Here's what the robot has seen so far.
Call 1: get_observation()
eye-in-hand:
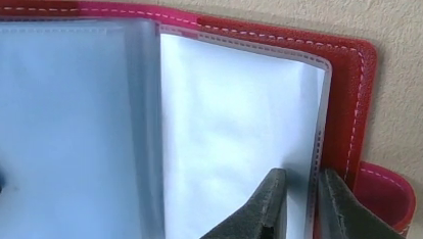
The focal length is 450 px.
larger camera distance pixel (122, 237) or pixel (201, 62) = pixel (122, 237)
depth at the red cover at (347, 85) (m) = 0.135
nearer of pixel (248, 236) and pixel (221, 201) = pixel (248, 236)
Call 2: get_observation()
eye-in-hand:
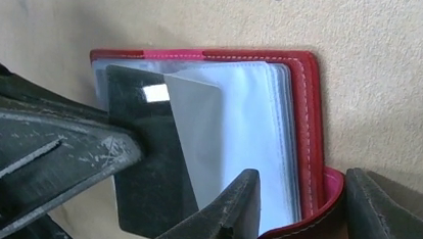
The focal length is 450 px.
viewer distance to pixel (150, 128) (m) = 0.207
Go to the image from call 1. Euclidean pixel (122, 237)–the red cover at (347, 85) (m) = 0.099
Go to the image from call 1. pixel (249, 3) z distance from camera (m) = 0.143
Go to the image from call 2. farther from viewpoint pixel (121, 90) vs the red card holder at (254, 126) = pixel (121, 90)
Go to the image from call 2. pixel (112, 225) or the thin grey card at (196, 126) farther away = pixel (112, 225)
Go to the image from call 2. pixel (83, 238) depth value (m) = 0.360
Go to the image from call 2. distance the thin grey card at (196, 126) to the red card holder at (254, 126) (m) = 0.032
